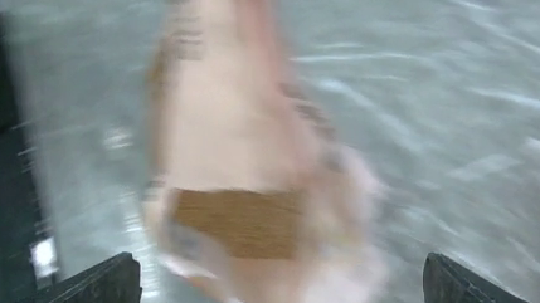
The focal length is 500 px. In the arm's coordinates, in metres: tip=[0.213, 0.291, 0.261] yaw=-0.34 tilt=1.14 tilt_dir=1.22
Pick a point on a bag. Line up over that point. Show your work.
Bag: pixel (272, 240)
Going straight down, the gripper lands at: (283, 286)
Error right in the picture ≈ -0.004 m
Error up in the picture ≈ 0.017 m
Picture right, in the arm's axes = (cos(yaw), sin(yaw)) = (cos(-0.34), sin(-0.34)) = (0.943, -0.333)
Picture up, in the arm's axes = (-sin(yaw), cos(yaw)) = (0.333, 0.943)
Move = error right × picture right + error up × picture up = -0.004 × (0.943, -0.333) + 0.017 × (0.333, 0.943) = (0.002, 0.017) m
Target = tip + move = (0.213, 0.291) + (0.002, 0.017) = (0.215, 0.308) m
Length of the move = √(0.002² + 0.017²) = 0.017 m
Already lined up (within 0.02 m)? 0.017 < 0.02, so yes
